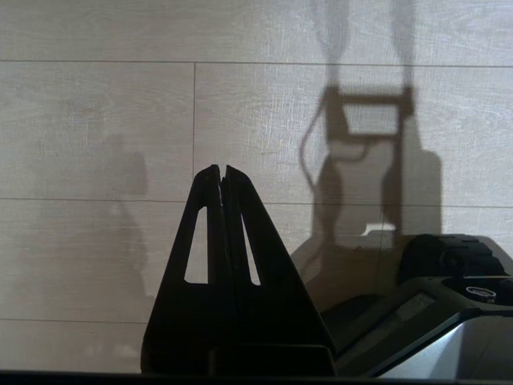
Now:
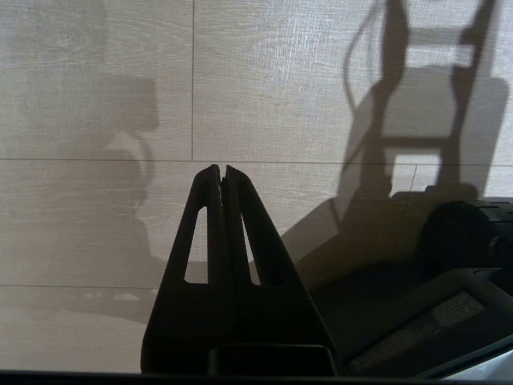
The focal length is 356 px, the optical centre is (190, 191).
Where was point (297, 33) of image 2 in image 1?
[276, 98]
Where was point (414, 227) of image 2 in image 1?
[391, 263]
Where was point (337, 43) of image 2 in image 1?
[307, 106]
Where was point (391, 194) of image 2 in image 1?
[366, 232]
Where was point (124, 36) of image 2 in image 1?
[139, 101]
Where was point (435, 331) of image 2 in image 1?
[399, 324]
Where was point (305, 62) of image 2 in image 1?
[283, 121]
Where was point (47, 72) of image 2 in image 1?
[76, 127]
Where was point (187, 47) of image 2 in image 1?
[189, 109]
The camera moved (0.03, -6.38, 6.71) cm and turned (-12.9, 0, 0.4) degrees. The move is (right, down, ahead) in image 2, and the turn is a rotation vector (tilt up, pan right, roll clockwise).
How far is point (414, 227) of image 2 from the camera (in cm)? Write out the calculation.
In image 1: (391, 263)
Lens distortion: small
Corrected for the turn = (391, 263) rotated by (12.9, 0, -0.4) degrees = (387, 181)
Shift in y = 181 − 227 = -46 px
Pixels from centre = 181 − 191 = -10 px
Depth = (focal length × move down − pixels from centre × move ahead) ÷ shift = (356 × (-6.38) − (-10) × 6.71) ÷ (-46) = (-2271.28 − (-67.1)) ÷ (-46) = -2204.18 ÷ (-46) = 47.9 cm
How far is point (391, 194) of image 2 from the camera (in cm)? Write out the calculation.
In image 1: (366, 232)
Lens distortion: small
Corrected for the turn = (366, 232) rotated by (12.9, 0, -0.4) degrees = (366, 150)
Shift in y = 150 − 194 = -44 px
Pixels from centre = 150 − 191 = -41 px
Depth = (focal length × move down − pixels from centre × move ahead) ÷ shift = (356 × (-6.38) − (-41) × 6.71) ÷ (-44) = (-2271.28 − (-275.11)) ÷ (-44) = -1996.17 ÷ (-44) = 45.4 cm
